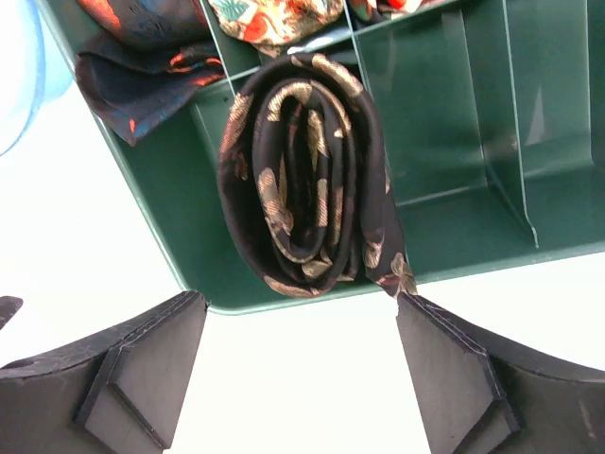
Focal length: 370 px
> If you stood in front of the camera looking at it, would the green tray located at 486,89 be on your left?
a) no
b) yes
b) yes
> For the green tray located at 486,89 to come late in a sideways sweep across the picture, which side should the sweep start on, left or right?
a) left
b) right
a) left
